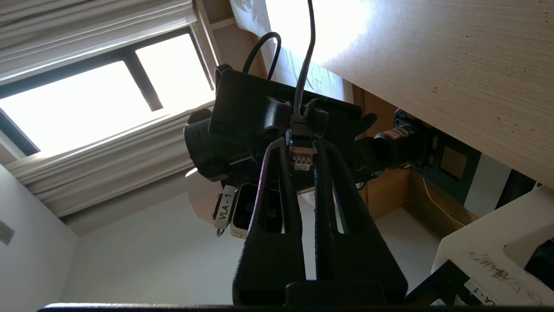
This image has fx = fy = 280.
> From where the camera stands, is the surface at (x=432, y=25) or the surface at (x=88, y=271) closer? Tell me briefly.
the surface at (x=432, y=25)
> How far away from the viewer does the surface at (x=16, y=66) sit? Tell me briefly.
Maybe 1.76 meters.
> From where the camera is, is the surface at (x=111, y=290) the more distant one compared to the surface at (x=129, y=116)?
No
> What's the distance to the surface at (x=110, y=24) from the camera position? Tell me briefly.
Approximately 1.79 meters.
